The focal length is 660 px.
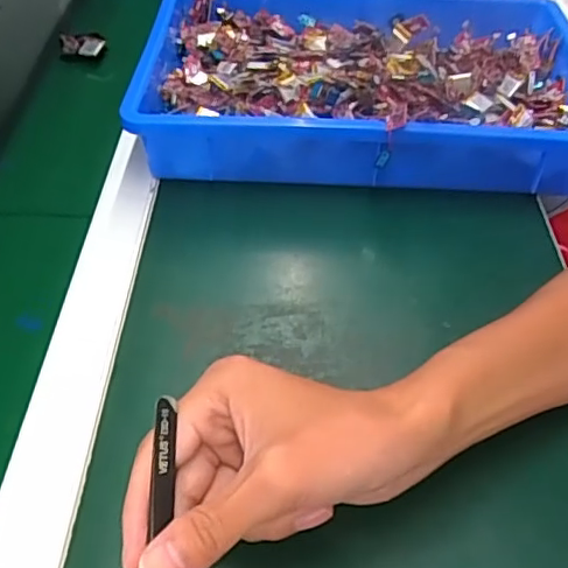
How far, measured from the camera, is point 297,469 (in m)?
0.27

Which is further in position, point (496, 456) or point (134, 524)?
point (496, 456)

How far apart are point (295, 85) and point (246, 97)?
0.130 ft

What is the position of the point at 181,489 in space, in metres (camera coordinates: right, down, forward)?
(-0.045, 0.090, 0.292)

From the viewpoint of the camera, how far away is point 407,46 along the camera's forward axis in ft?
1.81

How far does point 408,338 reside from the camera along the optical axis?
1.350ft

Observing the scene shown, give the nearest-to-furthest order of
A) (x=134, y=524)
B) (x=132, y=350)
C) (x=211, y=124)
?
(x=134, y=524) → (x=132, y=350) → (x=211, y=124)

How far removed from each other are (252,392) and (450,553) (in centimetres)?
12.9

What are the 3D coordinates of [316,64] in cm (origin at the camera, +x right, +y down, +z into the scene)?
(2.6, -17.5, 52.0)

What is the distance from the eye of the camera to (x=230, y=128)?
46.2cm

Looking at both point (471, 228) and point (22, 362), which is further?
point (471, 228)

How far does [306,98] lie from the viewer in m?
0.50

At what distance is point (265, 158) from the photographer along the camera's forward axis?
0.49 meters

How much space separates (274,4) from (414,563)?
0.51 meters

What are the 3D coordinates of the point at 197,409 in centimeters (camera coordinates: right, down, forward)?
(-3.8, 5.5, 29.0)

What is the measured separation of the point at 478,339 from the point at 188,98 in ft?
1.05

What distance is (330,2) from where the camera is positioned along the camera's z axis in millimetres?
625

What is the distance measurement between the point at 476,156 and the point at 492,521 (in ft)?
0.85

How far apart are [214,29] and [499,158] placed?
28.8cm

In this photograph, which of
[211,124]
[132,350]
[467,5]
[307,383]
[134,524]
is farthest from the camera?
[467,5]

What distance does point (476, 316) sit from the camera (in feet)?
1.39

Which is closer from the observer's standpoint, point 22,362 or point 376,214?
point 22,362

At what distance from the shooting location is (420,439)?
28.7 cm
